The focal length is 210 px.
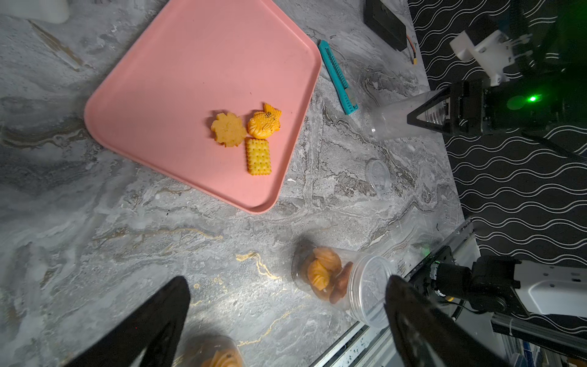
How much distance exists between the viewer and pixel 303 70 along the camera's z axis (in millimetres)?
358

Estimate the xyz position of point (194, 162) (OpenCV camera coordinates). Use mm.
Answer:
(-110, -13, 241)

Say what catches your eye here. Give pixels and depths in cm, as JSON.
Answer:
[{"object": "tray", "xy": [190, 63], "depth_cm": 25.6}]

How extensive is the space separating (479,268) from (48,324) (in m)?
0.63

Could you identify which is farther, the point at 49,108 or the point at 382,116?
the point at 382,116

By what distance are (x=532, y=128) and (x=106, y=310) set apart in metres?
0.51

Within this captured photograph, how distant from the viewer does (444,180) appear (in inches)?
23.18

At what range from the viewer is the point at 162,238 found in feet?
0.71

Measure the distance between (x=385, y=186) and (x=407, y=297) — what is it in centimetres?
38.4

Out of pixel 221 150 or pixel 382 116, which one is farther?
pixel 382 116

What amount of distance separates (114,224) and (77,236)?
2.6 cm

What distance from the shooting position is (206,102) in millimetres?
258

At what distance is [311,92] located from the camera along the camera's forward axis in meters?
0.34

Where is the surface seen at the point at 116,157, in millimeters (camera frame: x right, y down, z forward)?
(-173, -15, 206)

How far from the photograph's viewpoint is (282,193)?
300mm

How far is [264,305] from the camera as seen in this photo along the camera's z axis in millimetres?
262

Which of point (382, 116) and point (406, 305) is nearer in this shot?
point (406, 305)

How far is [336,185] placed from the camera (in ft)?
1.18
